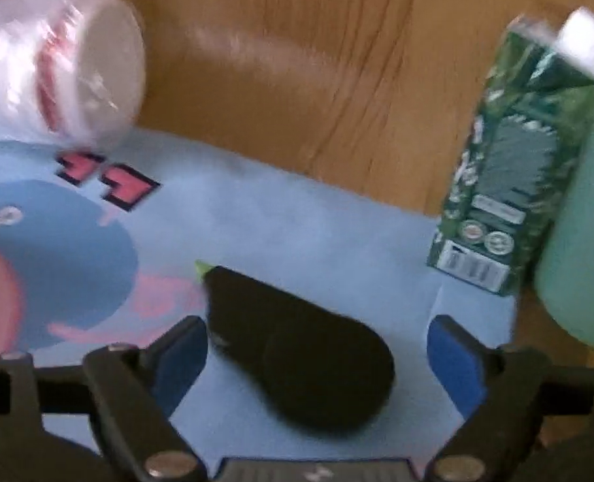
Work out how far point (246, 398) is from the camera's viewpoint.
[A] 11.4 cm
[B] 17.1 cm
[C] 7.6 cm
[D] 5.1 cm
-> B
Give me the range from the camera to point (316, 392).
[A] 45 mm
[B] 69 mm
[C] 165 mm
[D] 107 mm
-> C
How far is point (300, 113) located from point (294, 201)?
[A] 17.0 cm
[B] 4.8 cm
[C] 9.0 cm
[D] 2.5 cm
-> C
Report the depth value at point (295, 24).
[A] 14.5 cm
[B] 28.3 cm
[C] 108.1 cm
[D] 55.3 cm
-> B
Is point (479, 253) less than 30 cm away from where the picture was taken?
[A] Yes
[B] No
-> A
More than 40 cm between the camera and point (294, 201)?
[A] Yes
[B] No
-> B
